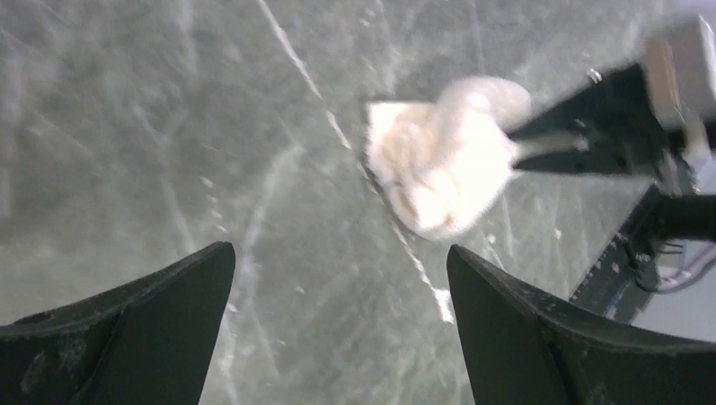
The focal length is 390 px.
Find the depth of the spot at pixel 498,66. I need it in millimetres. 380 mm
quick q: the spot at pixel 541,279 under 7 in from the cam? No
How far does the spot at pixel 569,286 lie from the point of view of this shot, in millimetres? 439 mm
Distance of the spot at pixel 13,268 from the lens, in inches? 8 in
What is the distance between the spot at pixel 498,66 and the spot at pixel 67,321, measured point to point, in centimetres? 39 cm
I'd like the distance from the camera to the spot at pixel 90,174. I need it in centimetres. 21 cm
